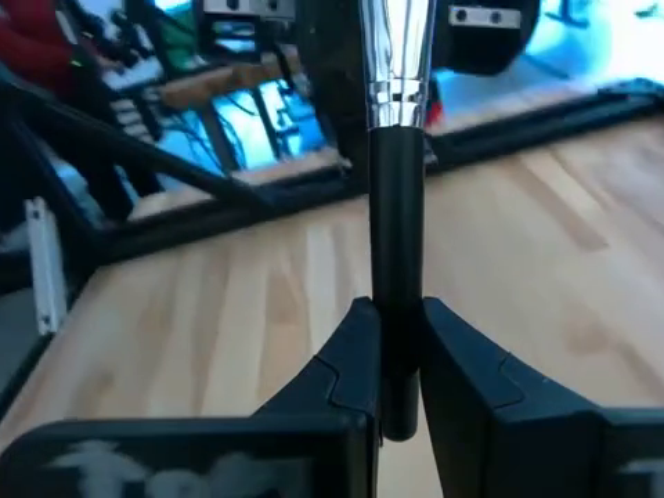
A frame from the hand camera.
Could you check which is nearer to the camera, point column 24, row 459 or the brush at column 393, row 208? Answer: Point column 24, row 459.
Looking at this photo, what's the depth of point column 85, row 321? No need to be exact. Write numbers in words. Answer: Nineteen inches.
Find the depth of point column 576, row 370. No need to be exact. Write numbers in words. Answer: Eleven inches.
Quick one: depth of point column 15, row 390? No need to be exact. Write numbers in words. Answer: Seventeen inches.
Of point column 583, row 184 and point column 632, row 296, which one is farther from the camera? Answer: Point column 583, row 184.
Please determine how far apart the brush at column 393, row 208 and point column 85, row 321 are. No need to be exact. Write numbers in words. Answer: Nineteen inches.
